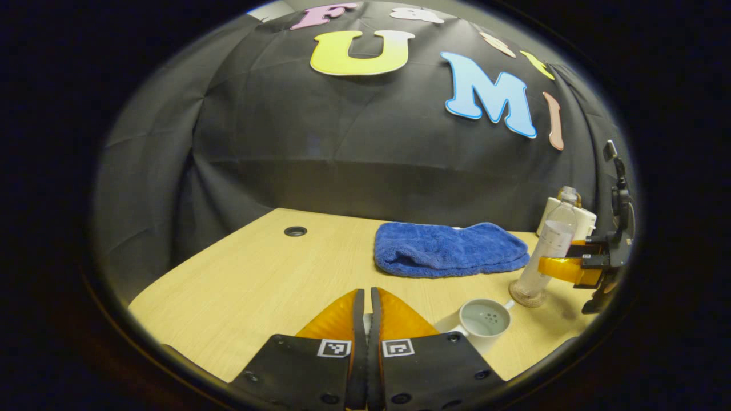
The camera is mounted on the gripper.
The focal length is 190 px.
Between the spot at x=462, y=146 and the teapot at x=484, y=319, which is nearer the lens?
teapot at x=484, y=319
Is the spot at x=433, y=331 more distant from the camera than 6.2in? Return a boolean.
false
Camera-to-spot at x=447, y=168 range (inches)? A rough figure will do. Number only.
19
